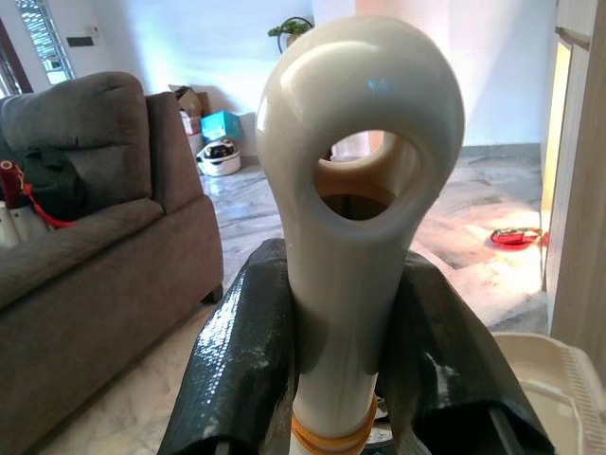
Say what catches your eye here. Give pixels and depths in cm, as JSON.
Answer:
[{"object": "small broom", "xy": [351, 191], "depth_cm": 6.9}]

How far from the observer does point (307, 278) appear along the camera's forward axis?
0.219ft

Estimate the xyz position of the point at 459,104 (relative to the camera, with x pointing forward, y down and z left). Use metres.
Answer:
(0.079, -0.024, -0.032)

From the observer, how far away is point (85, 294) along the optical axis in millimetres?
985

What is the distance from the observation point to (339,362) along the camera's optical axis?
7.8 cm

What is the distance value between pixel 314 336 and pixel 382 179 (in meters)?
0.032

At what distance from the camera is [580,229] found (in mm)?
835

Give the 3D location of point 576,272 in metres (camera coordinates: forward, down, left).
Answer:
(0.861, 0.115, -0.612)

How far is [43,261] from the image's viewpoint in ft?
2.950

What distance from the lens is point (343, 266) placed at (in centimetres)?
6.3

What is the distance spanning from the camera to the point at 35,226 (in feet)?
3.510

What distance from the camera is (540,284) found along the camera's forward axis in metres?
1.293

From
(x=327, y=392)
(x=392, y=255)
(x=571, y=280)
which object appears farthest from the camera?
(x=571, y=280)

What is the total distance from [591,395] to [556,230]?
1.840 feet

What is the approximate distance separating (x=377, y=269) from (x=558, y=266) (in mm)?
1021

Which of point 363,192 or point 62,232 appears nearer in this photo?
point 363,192

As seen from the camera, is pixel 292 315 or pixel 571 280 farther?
pixel 571 280

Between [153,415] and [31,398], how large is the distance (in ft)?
1.001
